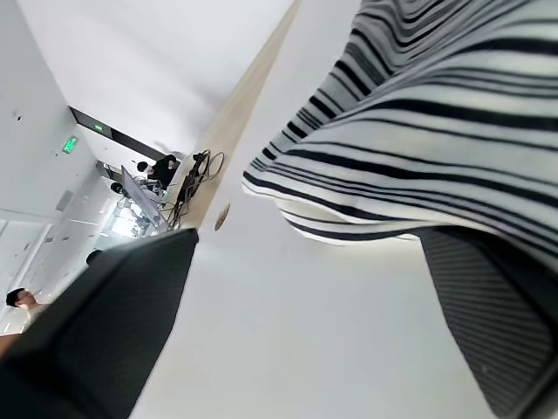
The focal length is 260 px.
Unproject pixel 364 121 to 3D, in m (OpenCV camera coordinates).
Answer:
(0.038, -0.052, 0.136)

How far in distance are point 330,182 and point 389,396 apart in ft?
0.35

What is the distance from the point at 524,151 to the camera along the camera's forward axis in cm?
9.3

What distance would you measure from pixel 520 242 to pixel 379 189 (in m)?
0.06

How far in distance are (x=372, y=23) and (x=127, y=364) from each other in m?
0.26

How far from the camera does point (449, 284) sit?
3.00 inches

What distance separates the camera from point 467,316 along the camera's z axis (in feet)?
0.23

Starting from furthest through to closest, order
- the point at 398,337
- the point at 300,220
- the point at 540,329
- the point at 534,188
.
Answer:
1. the point at 300,220
2. the point at 398,337
3. the point at 534,188
4. the point at 540,329

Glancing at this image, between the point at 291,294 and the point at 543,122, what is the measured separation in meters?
0.16

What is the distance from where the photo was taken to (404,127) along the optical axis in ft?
0.40

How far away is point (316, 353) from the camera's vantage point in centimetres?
15.9

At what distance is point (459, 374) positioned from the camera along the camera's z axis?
0.332 ft

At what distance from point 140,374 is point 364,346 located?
0.11m

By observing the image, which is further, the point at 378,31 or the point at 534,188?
the point at 378,31

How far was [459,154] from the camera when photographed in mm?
108

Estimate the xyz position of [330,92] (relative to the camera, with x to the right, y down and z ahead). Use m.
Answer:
(0.031, -0.099, 0.200)

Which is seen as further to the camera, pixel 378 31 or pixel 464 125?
pixel 378 31

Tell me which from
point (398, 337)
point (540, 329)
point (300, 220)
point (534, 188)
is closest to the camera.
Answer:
point (540, 329)

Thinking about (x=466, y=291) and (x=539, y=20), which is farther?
(x=539, y=20)

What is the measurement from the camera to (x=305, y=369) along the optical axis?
160 mm

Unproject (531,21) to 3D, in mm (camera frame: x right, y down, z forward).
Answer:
(98, -82, 103)

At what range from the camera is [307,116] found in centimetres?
20.4
